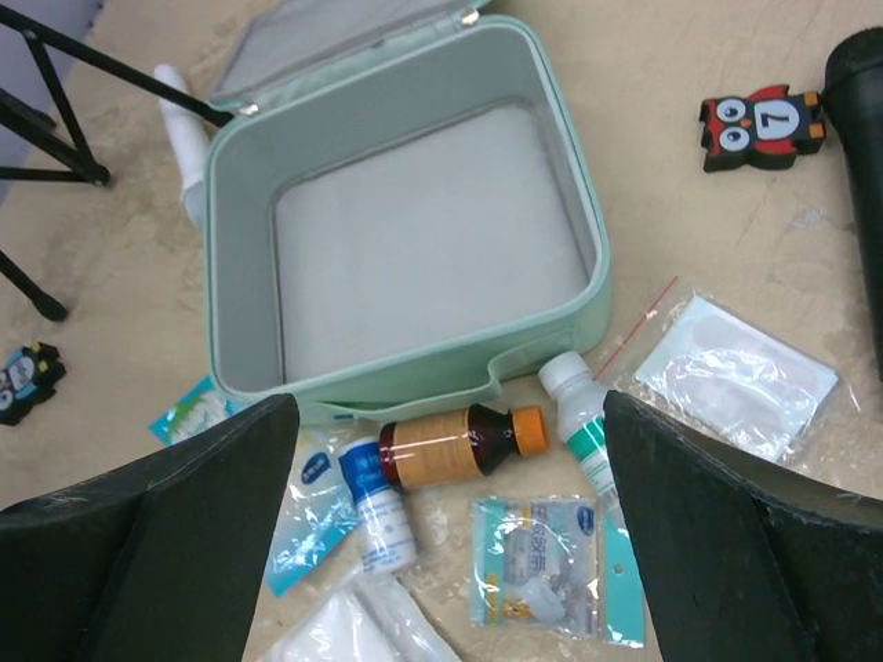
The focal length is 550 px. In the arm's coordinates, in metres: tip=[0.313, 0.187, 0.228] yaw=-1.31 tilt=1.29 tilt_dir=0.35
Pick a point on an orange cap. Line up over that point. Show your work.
Orange cap: at (531, 440)
Going straight down, the gripper lands at: (557, 493)
Gap right in the picture ≈ -0.009 m
Gap up in the picture ≈ 0.026 m
Picture right, in the arm's axes = (cos(yaw), sin(yaw)) = (cos(-1.31), sin(-1.31)) = (0.258, -0.966)
Picture up, in the arm's axes = (-sin(yaw), cos(yaw)) = (0.966, 0.258)
Move = gap right · picture right + gap up · picture up = -0.009 · (0.258, -0.966) + 0.026 · (0.966, 0.258) = (0.023, 0.015) m
Target = tip + move = (0.313, 0.187) + (0.023, 0.015) = (0.336, 0.202) m
Length of the move = √(0.023² + 0.015²) = 0.027 m
Lined up before the move (within 0.02 m)? 0.027 ≥ 0.02, so no
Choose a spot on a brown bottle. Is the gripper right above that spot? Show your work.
Brown bottle: at (458, 444)
Going straight down, the gripper lands at: (557, 493)
Gap right in the picture ≈ -0.050 m
Gap up in the picture ≈ 0.024 m
Picture right, in the arm's axes = (cos(yaw), sin(yaw)) = (cos(-1.31), sin(-1.31)) = (0.258, -0.966)
Picture up, in the arm's axes = (-sin(yaw), cos(yaw)) = (0.966, 0.258)
Move = gap right · picture right + gap up · picture up = -0.050 · (0.258, -0.966) + 0.024 · (0.966, 0.258) = (0.010, 0.054) m
Target = tip + move = (0.313, 0.187) + (0.010, 0.054) = (0.323, 0.241) m
Length of the move = √(0.010² + 0.054²) = 0.055 m
Lined up (within 0.02 m)? 0.055 ≥ 0.02, so no
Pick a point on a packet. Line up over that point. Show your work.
Packet: at (534, 548)
Going straight down, the gripper lands at: (557, 493)
Gap right in the picture ≈ -0.015 m
Gap up in the picture ≈ -0.032 m
Picture right, in the arm's axes = (cos(yaw), sin(yaw)) = (cos(-1.31), sin(-1.31)) = (0.258, -0.966)
Picture up, in the arm's axes = (-sin(yaw), cos(yaw)) = (0.966, 0.258)
Move = gap right · picture right + gap up · picture up = -0.015 · (0.258, -0.966) + (-0.032) · (0.966, 0.258) = (-0.035, 0.006) m
Target = tip + move = (0.313, 0.187) + (-0.035, 0.006) = (0.278, 0.193) m
Length of the move = √((-0.035)² + 0.006²) = 0.036 m
Lined up before the move (within 0.02 m)? 0.036 ≥ 0.02, so no
